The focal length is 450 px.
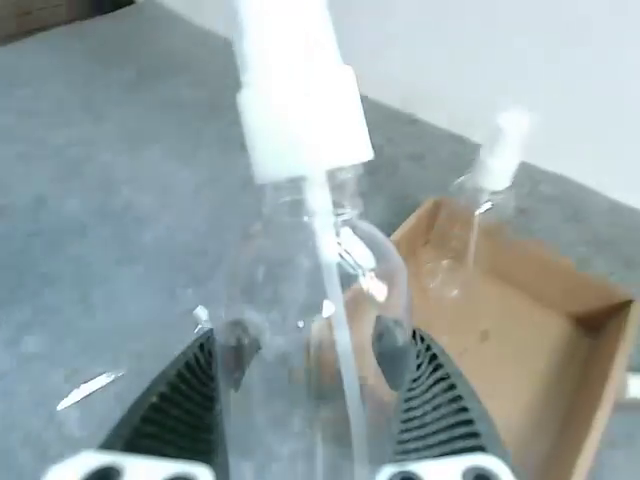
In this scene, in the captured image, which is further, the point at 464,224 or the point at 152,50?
the point at 152,50

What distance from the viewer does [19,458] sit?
238 millimetres

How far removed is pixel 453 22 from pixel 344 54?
13.0cm

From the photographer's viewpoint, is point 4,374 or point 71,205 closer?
point 4,374

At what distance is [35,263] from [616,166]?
1.547 ft

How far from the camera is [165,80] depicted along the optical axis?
19.90 inches

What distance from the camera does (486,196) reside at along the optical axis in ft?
0.84

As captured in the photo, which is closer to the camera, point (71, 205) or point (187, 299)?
point (187, 299)

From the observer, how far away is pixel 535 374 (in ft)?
0.94

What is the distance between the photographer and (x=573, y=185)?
0.42 metres

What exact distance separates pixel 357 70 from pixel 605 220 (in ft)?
0.95

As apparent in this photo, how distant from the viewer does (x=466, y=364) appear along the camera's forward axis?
288 millimetres

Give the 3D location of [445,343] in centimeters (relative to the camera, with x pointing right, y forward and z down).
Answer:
(7.5, 29.7, 6.8)

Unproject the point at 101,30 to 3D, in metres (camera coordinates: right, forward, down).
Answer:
(-0.296, 0.583, -0.271)

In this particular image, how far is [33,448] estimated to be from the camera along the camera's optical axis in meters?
0.24

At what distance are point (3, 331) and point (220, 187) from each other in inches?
7.26

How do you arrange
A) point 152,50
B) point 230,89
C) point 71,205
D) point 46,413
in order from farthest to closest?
point 152,50
point 230,89
point 71,205
point 46,413

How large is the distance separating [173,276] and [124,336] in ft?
0.17

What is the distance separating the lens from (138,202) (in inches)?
14.65

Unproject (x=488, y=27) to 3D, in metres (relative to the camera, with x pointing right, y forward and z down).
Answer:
(0.137, 0.394, -0.185)

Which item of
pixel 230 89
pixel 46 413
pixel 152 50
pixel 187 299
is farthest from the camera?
pixel 152 50

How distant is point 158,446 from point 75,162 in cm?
39.0

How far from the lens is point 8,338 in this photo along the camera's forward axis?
28.3 cm
